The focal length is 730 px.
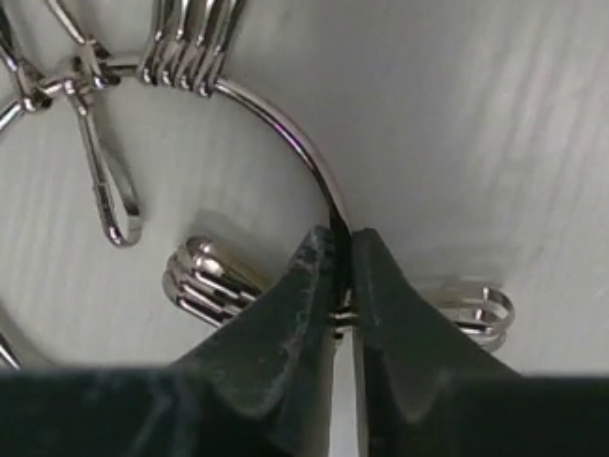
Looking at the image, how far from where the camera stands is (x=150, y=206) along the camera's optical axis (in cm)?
15.3

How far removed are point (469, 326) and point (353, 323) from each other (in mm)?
25

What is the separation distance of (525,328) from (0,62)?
4.76 inches

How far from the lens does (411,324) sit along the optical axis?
9.5 centimetres

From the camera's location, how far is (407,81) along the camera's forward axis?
13.9cm

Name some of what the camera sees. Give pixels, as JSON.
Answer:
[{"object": "keyring", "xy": [274, 115]}]

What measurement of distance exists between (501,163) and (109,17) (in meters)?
0.082

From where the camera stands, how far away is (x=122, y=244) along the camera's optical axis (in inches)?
6.10

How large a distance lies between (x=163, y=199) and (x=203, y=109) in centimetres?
2.1

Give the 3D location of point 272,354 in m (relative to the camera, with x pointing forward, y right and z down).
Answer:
(0.085, -0.003, 0.014)

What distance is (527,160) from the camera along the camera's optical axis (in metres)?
0.142

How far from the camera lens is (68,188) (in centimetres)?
15.4

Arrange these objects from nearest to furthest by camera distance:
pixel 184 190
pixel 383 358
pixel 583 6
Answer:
pixel 383 358 → pixel 583 6 → pixel 184 190

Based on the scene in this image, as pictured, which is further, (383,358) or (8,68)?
(8,68)

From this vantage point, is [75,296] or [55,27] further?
[75,296]

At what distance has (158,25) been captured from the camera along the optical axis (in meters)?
0.137

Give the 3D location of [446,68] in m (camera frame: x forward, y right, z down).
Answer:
(0.137, 0.027, -0.031)

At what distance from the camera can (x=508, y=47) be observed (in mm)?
134
